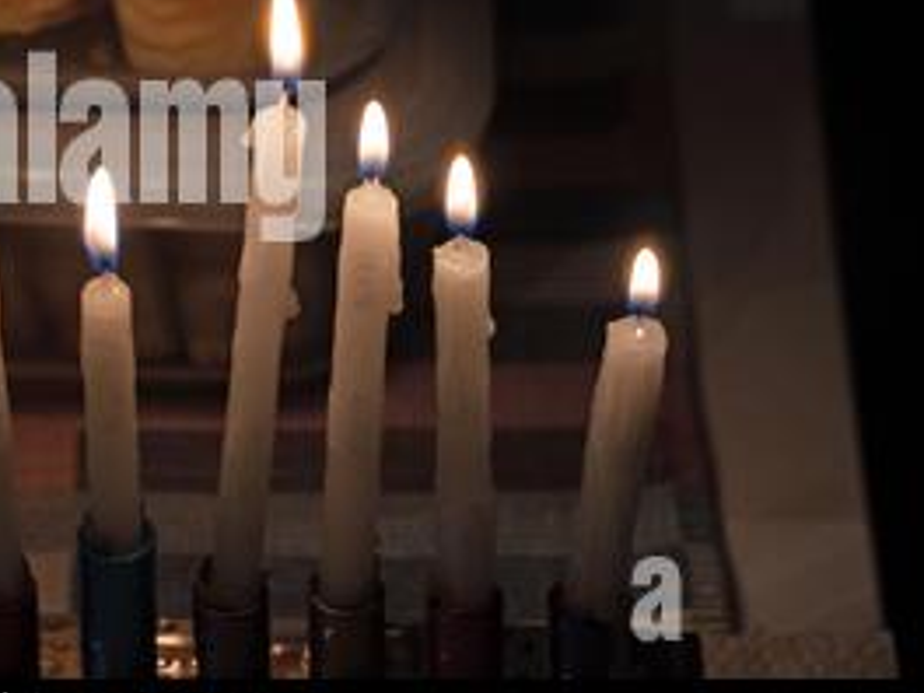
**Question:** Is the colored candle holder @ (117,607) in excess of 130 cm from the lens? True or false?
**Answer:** False.

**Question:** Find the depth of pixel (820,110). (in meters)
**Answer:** 1.021 m.

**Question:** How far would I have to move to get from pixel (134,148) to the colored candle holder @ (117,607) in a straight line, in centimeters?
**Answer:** 15.2 cm.

